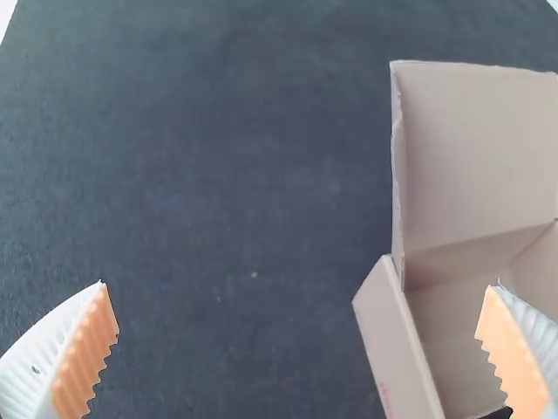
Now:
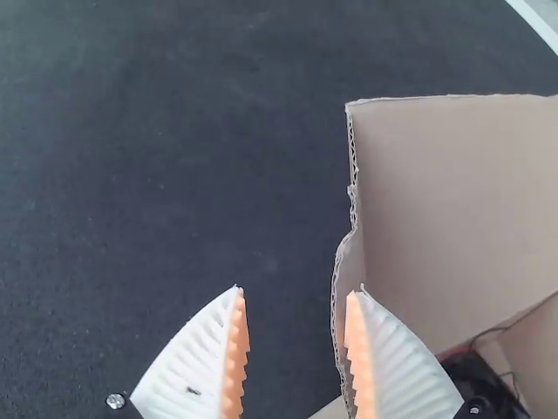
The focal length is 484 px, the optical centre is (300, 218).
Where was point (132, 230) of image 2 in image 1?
[231, 155]
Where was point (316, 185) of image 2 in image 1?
[375, 135]
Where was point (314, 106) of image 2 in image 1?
[376, 76]
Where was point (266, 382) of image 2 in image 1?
[325, 272]
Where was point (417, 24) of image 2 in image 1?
[466, 18]
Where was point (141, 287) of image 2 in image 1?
[236, 196]
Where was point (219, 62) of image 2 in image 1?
[301, 37]
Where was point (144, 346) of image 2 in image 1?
[234, 238]
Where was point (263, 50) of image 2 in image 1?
[337, 30]
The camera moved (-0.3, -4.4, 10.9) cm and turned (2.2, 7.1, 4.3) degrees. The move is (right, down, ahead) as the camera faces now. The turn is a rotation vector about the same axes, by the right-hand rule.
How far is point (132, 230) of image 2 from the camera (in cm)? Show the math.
In image 1: (231, 155)
Lens distortion: too large to triangulate
Depth ≈ 32.8 cm
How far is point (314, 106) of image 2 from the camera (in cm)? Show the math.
In image 1: (376, 76)
Lens distortion: too large to triangulate
Depth ≈ 44.3 cm
